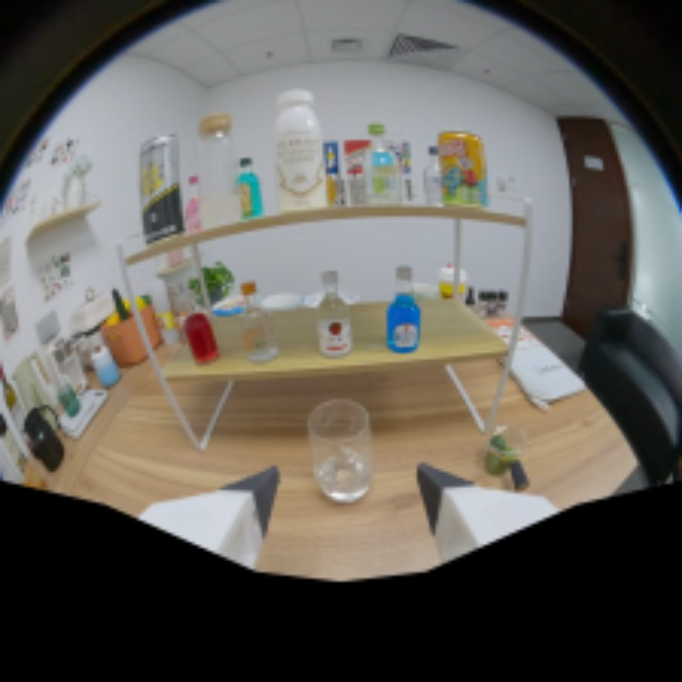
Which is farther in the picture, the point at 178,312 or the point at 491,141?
the point at 491,141

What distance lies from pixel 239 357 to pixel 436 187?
0.358m

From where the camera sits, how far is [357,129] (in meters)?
1.521

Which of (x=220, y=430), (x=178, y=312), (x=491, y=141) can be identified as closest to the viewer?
(x=220, y=430)

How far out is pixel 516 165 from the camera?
1579mm

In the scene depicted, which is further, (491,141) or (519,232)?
(519,232)

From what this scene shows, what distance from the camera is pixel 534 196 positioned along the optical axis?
1699mm

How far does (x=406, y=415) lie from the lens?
0.436 meters

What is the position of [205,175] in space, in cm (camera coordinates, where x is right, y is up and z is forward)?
(-14.3, 17.7, 21.1)

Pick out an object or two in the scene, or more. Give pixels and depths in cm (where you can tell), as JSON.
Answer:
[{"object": "wooden table", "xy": [184, 449], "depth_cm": 38.3}, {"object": "dark armchair", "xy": [640, 382]}, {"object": "two-tier white-framed shelf", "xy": [321, 354], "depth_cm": 32.7}, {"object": "red label", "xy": [333, 321], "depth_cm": 29.2}, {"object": "booklet", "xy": [543, 366], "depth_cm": 47.1}, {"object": "brown door", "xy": [598, 229]}]

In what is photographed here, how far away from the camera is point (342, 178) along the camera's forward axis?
5.615 ft

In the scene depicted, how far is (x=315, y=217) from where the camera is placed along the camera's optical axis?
22.3 centimetres

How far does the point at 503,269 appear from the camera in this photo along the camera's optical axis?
6.766 feet

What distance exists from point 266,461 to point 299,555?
0.166 metres

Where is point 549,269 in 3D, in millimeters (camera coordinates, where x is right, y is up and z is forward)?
(2163, 764, 2037)

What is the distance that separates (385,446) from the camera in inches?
15.04

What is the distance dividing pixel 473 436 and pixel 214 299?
143.0 centimetres

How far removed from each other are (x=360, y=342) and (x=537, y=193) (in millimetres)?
2700
